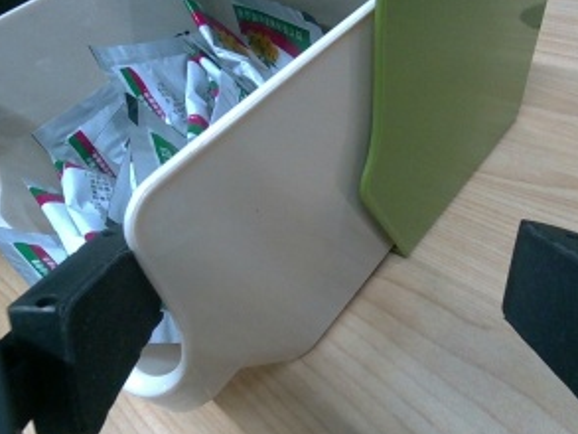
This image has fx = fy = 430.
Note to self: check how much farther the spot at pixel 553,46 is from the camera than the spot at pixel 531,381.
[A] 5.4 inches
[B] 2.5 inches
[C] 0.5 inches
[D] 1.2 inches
[A] 5.4 inches
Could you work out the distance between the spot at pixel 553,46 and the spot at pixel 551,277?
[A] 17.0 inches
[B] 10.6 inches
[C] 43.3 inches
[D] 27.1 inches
[B] 10.6 inches
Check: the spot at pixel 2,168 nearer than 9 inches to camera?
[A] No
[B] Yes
[B] Yes
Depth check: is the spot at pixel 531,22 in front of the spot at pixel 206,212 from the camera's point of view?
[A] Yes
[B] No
[B] No
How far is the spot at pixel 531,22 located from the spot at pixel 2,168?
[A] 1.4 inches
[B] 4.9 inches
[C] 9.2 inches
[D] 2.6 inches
[C] 9.2 inches
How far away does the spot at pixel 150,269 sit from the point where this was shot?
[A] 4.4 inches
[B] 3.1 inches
[B] 3.1 inches
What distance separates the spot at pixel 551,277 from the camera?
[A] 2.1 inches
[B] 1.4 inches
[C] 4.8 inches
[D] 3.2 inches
[D] 3.2 inches
